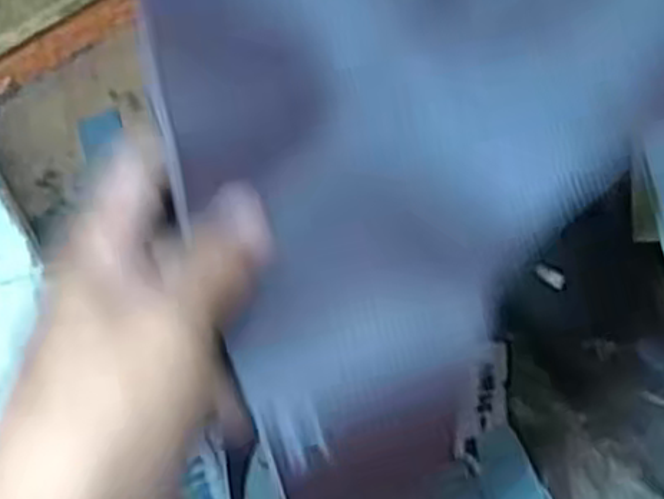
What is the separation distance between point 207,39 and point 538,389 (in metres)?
0.331

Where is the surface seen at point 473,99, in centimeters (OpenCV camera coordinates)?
(5.0, -5.3, 33.3)

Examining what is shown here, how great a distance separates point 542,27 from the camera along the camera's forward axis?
0.324 m

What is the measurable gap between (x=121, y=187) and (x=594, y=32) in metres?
0.164

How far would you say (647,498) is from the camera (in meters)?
0.527

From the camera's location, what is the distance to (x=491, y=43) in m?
0.330

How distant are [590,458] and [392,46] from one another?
30.7cm

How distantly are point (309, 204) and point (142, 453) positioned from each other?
0.104m

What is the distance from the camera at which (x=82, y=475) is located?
250mm

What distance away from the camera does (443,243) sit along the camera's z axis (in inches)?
13.12

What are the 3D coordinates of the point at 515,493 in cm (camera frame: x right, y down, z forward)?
(10.2, 13.3, 53.6)

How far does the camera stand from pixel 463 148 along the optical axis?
33.4 centimetres

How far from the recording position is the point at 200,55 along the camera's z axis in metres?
0.321

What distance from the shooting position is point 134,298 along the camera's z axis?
0.916ft

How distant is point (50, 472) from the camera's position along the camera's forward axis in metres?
0.248

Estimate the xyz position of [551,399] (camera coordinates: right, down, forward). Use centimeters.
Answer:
(12.9, 8.7, 56.2)

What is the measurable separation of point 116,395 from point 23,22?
519 millimetres
